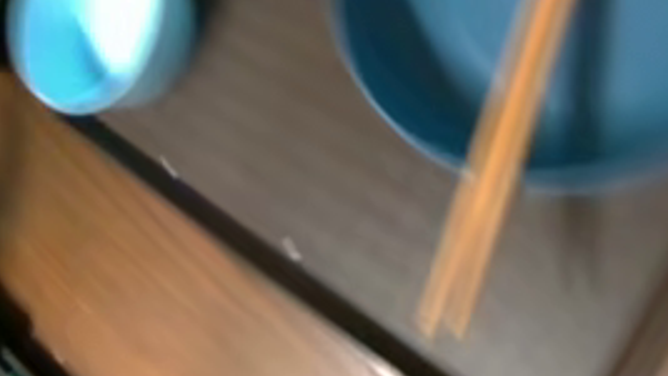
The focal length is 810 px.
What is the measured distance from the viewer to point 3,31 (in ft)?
1.88

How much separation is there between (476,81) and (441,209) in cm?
6.3

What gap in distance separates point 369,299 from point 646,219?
0.14 metres

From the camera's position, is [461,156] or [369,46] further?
[369,46]

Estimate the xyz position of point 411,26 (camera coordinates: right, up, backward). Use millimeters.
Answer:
(38, 80, -401)

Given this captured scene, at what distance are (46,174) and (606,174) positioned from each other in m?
0.38

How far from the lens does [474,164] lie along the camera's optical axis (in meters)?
0.35

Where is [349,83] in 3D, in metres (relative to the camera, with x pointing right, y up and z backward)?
(0.007, 0.055, -0.429)

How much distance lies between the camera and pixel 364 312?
0.42 m

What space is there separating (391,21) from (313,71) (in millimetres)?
61

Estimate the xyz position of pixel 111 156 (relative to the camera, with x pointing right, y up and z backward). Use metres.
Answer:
(-0.142, 0.020, -0.506)

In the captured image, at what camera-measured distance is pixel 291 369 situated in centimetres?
44.1

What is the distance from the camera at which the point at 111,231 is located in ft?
1.68

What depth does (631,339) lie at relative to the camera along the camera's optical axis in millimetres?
356

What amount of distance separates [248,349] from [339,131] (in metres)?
0.13

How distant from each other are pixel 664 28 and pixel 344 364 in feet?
0.72

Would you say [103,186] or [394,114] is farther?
[103,186]

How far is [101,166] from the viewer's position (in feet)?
1.71

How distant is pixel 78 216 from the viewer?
20.79 inches

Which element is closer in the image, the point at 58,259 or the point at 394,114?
the point at 394,114

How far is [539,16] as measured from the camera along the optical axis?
0.34 meters

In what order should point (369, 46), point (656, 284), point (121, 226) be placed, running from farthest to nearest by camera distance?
1. point (121, 226)
2. point (369, 46)
3. point (656, 284)

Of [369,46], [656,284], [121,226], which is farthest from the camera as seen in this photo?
[121,226]
